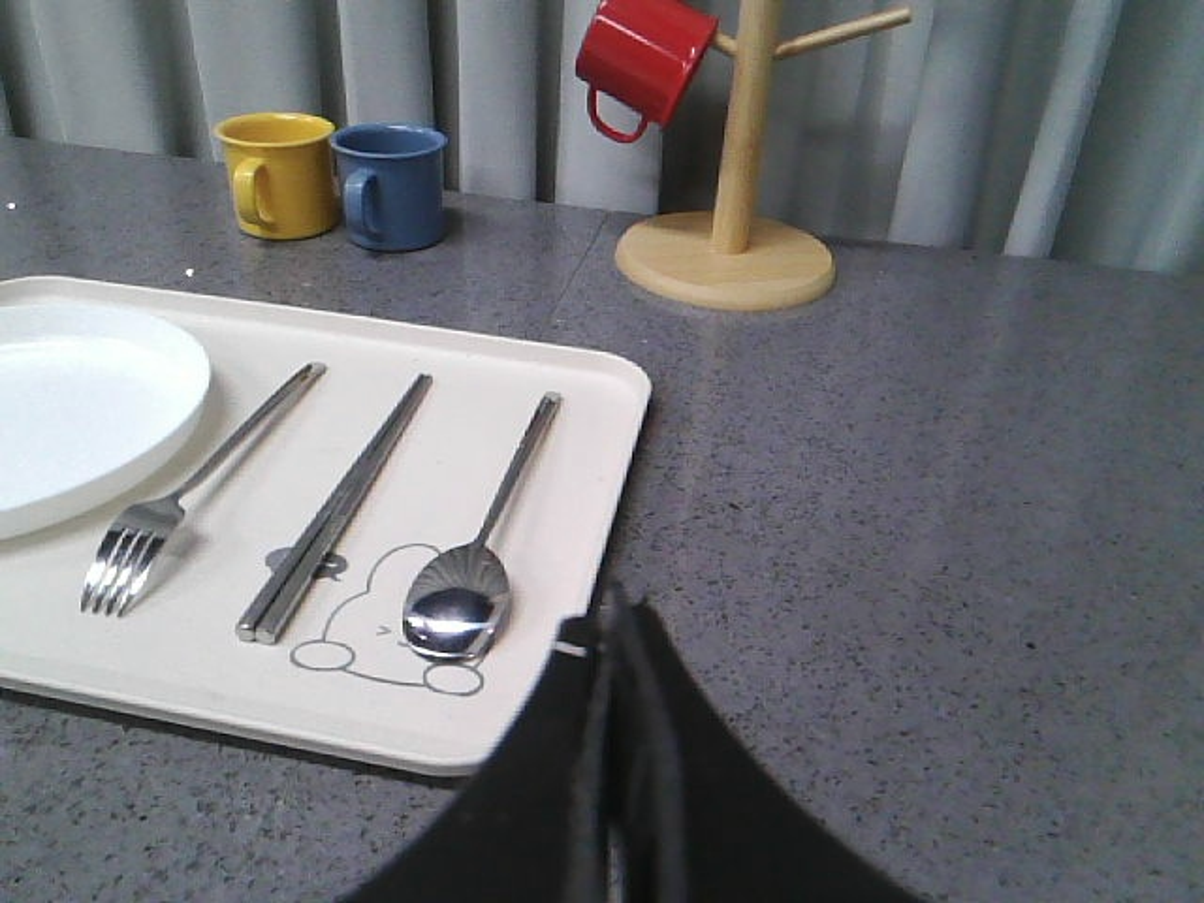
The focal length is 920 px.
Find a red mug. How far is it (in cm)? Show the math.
Location: (642, 46)
Edge pixels: (584, 38), (685, 88)
Apparent span = sqrt((685 - 584)^2 + (88 - 38)^2) = 113 px
True span: about 6.9 cm
Depth = focal length * true span / apparent span = 920 * 6.9 / 113 = 56.2 cm
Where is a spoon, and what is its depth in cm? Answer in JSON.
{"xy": [458, 602], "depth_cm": 33.3}
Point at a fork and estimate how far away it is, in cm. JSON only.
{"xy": [136, 537], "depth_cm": 34.8}
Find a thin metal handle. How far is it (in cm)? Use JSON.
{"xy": [550, 403], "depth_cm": 46.3}
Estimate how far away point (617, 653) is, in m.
0.10
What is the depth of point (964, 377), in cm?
51.9
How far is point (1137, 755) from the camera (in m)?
0.30
